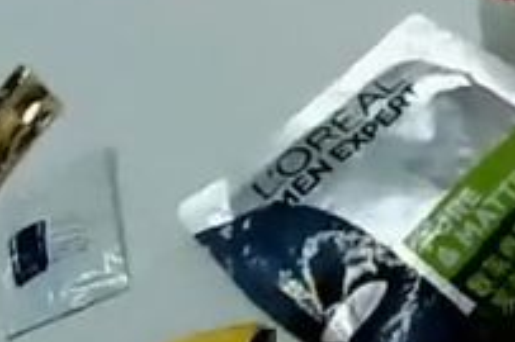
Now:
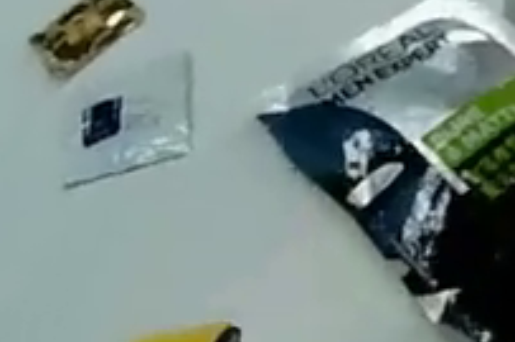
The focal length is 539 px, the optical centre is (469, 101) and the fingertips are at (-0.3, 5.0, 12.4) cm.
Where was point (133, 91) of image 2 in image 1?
[56, 208]
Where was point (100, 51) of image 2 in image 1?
[19, 157]
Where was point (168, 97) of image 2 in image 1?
[95, 211]
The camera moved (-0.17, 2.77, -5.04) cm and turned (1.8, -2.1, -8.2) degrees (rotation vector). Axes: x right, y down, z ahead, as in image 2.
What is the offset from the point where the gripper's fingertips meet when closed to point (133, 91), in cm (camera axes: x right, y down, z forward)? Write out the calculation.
Match in image 1: (56, 208)
Lens distortion: too large to triangulate
Estimated depth ~ 21.2 cm
Right of the camera ~ -15.5 cm
Down from the camera ~ -0.5 cm
From the fingertips = (right, down, depth) - fingertips = (-15.5, -0.5, 21.2) - (-0.3, 5.0, 12.4) = (-15.2, -5.5, 8.8) cm
Would the fingertips close on that exact spot? no
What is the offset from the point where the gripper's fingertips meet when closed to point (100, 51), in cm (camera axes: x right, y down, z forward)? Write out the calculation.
Match in image 1: (19, 157)
Lens distortion: too large to triangulate
Estimated depth ~ 22.9 cm
Right of the camera ~ -19.1 cm
Down from the camera ~ -2.6 cm
From the fingertips = (right, down, depth) - fingertips = (-19.1, -2.6, 22.9) - (-0.3, 5.0, 12.4) = (-18.8, -7.6, 10.5) cm
Would the fingertips close on that exact spot? no
